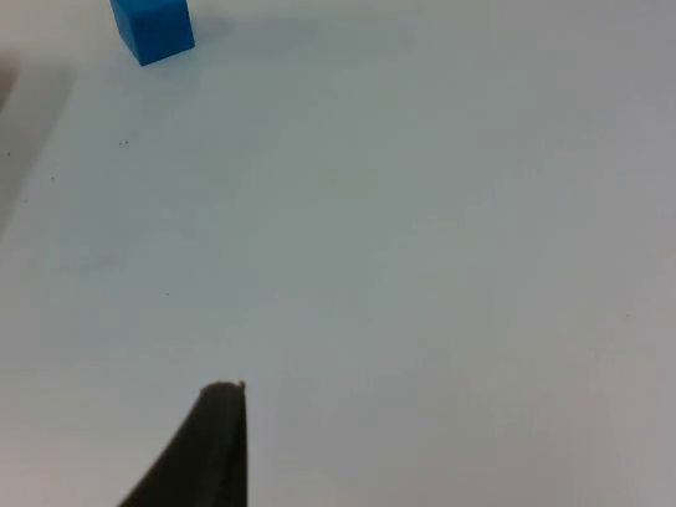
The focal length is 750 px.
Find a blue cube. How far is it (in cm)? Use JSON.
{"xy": [149, 6], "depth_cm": 59.0}
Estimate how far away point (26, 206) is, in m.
0.530
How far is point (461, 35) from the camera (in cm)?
62.0
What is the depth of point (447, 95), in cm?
57.5
